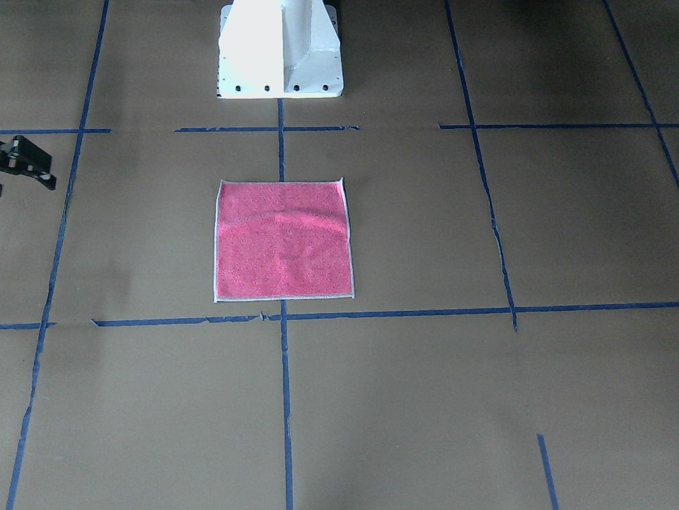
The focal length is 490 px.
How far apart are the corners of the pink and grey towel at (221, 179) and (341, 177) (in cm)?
22.9
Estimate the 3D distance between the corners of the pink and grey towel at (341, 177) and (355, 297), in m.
0.24
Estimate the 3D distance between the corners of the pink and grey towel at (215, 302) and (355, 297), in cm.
24.3
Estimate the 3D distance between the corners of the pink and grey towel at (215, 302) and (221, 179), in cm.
24.3
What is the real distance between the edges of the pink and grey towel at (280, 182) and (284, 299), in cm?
23.1
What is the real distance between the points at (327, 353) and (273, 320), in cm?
10.9
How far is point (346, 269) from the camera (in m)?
0.88
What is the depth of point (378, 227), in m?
0.92
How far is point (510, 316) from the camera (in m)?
0.85
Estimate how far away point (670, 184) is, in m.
0.98
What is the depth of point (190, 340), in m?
0.81
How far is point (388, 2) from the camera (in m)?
1.16
